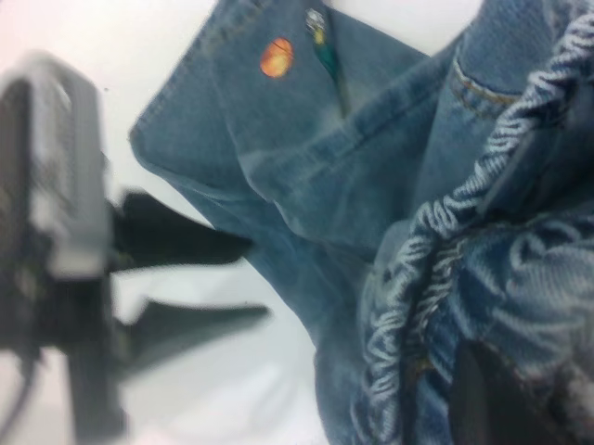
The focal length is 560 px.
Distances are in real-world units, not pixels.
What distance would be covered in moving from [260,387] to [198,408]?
0.06 meters

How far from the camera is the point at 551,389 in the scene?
108 mm

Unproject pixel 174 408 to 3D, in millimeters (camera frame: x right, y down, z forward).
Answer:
(-87, 134, 419)

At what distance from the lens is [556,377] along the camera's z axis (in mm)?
106

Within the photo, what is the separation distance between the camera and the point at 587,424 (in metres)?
0.10

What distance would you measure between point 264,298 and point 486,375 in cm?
28.2

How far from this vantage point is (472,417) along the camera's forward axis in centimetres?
9.1

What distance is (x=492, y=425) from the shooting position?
0.288 feet

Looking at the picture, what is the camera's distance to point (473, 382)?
10.2cm

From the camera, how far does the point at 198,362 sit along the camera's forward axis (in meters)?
0.41

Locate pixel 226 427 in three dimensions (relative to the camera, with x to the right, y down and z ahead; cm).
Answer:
(-4.4, 13.6, 38.5)

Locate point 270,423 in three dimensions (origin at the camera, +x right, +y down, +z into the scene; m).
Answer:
(-0.014, 0.126, 0.363)

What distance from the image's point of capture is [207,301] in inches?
16.36

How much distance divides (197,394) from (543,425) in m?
0.33

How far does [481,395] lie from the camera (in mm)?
97

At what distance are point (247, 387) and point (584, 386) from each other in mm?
305
